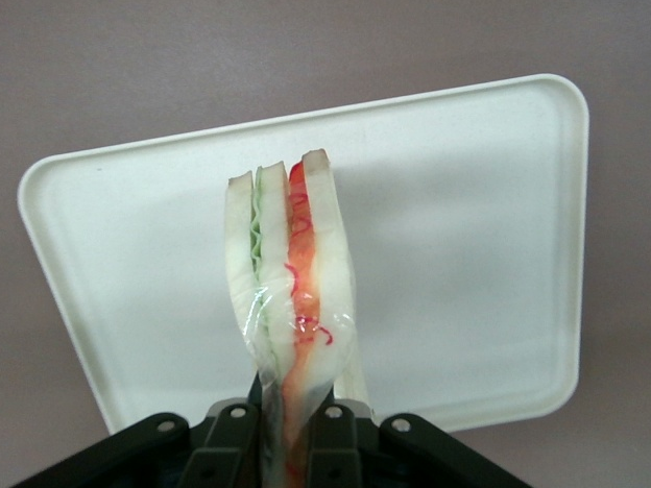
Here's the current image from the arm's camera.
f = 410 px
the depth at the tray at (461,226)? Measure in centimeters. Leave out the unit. 29.1
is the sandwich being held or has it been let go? it's being held between the gripper's fingers.
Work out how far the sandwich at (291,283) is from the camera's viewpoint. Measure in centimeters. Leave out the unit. 13.5
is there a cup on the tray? no, there's no cup.
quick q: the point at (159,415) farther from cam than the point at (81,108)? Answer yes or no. No
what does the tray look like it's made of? it looks like it's made of plastic.
